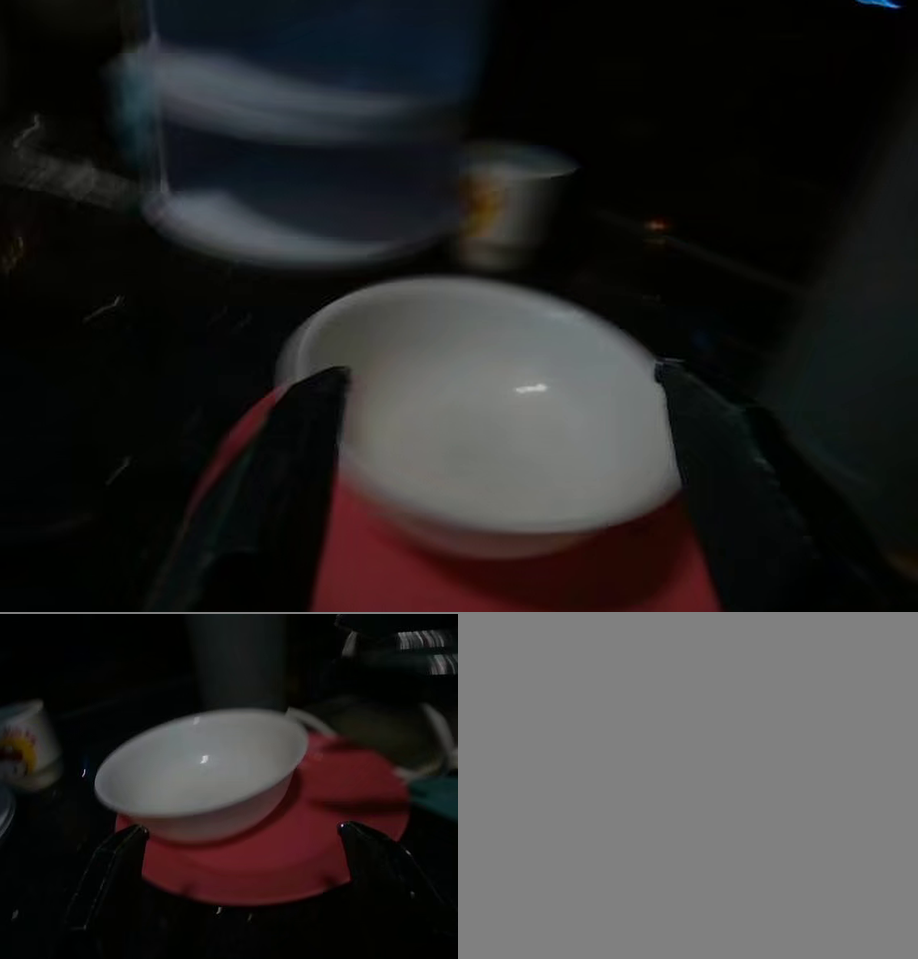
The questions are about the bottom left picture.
**Question:** Could you figure out which of the bowl at pixel (203, 773) and the surface at (13, 704) is farther away?
A) the bowl at pixel (203, 773)
B) the surface at (13, 704)
**Answer:** B

**Question:** The surface at (225, 738) to the bowl at pixel (203, 773), how far?
A) 39 millimeters
B) 83 millimeters
C) 176 millimeters
D) 18 millimeters
**Answer:** A

**Question:** Depth reading at the surface at (352, 846)?
A) 99 millimeters
B) 168 millimeters
C) 482 millimeters
D) 285 millimeters
**Answer:** A

**Question:** Tell me how far into the scene the surface at (228, 891) sits, measured from the camera.
A) 27 millimeters
B) 188 millimeters
C) 51 millimeters
D) 98 millimeters
**Answer:** B

**Question:** I'd like to know the distance between the surface at (352, 846) and the surface at (228, 891).
A) 56 millimeters
B) 16 millimeters
C) 104 millimeters
D) 30 millimeters
**Answer:** C

**Question:** The surface at (48, 752) is how far from the camera?
A) 234 millimeters
B) 352 millimeters
C) 156 millimeters
**Answer:** B

**Question:** Give the depth of the surface at (244, 678) relative to the camera.
A) 375 millimeters
B) 220 millimeters
C) 129 millimeters
D) 640 millimeters
**Answer:** A

